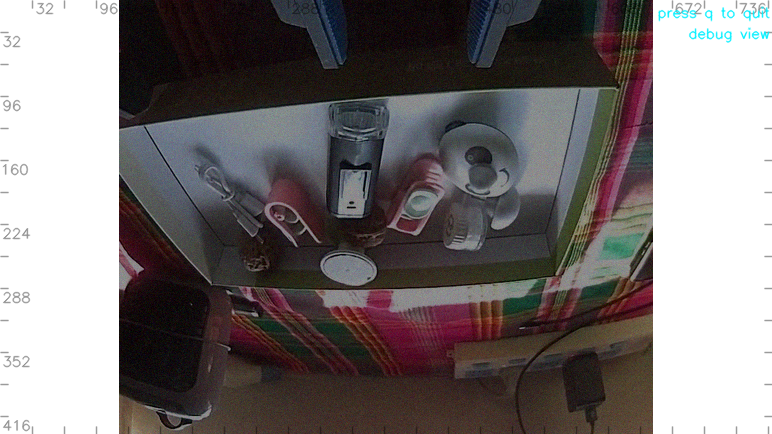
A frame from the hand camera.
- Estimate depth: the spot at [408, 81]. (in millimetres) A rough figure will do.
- 136 mm.
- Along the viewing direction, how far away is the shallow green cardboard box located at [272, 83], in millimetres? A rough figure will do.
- 149 mm.
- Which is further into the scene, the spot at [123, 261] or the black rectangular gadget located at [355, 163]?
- The spot at [123, 261].
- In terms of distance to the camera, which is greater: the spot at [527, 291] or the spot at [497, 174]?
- The spot at [527, 291].
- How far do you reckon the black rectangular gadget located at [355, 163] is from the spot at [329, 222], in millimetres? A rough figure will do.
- 79 mm.
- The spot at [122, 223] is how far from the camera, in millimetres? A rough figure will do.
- 289 mm.
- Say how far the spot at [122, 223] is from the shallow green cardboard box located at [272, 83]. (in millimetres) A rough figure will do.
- 239 mm.
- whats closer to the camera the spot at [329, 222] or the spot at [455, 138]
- The spot at [455, 138].
